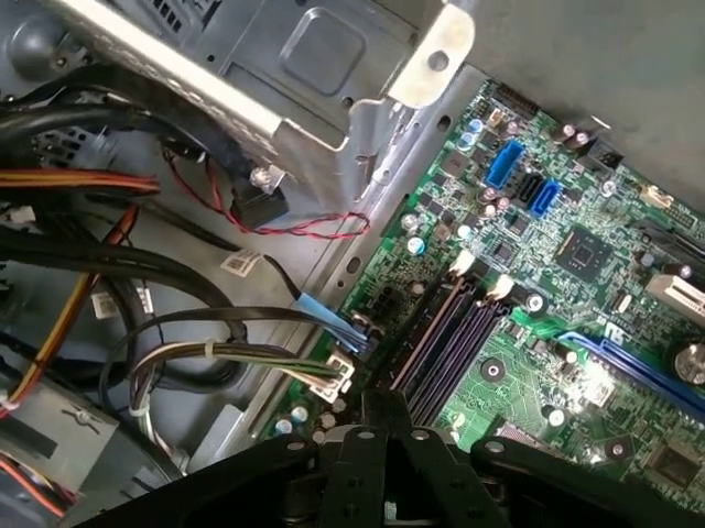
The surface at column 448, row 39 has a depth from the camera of 67 mm.
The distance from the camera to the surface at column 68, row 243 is 148 mm.
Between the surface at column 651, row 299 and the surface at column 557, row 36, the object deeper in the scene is the surface at column 651, row 299.
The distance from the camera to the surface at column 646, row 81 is 159 mm.
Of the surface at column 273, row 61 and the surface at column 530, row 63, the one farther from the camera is the surface at column 273, row 61.
